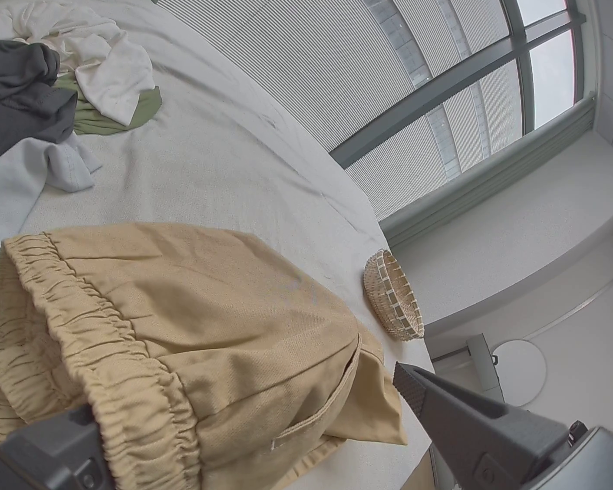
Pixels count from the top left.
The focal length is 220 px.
Find the depth of the spot at pixel [286, 232]. Answer in a sentence. -> In camera coordinates, the spot at pixel [286, 232] has a depth of 16 in.
How far away does the spot at pixel [266, 133] sit from the point where this was shot? Answer in a sentence. -> The spot at pixel [266, 133] lies at roughly 23 in from the camera.
Taking 4.7 in as the threshold, is the spot at pixel [123, 186] beyond it from the camera? (yes/no) -> yes
From where this photo was taken, how far away is the spot at pixel [364, 115]? Answer in a sentence. -> The depth at the spot at pixel [364, 115] is 52 in.
How far is the spot at pixel [238, 140] away from the spot at pixel [178, 107]? Answer in a sentence. -> In the real scene, the spot at pixel [238, 140] and the spot at pixel [178, 107] are separated by 5 in, point to point.
Which one is deeper in the image, the spot at pixel [238, 140] or the spot at pixel [178, 107]? Answer in a sentence. -> Between the spot at pixel [178, 107] and the spot at pixel [238, 140], the more distant from the lens is the spot at pixel [238, 140].
what is distance of the spot at pixel [420, 74] to the camera
Answer in a sentence. -> The depth of the spot at pixel [420, 74] is 44 in.
